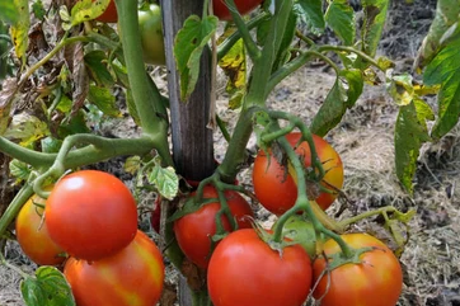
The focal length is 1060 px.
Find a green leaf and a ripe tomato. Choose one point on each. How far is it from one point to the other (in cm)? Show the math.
Green leaf: at (409, 139), depth ≈ 73.2 cm
Ripe tomato: at (257, 281), depth ≈ 65.5 cm
Difference across the image ≈ 14.8 cm
Depth difference = 73.2 - 65.5 = 7.7 cm
Total distance = √(difference across the image² + depth difference²) = √(14.8² + 7.7²) = 16.7 cm
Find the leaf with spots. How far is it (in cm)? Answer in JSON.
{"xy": [55, 302], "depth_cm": 69.5}
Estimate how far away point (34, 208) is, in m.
0.711
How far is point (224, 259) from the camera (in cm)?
67.3
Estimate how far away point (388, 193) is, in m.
1.311
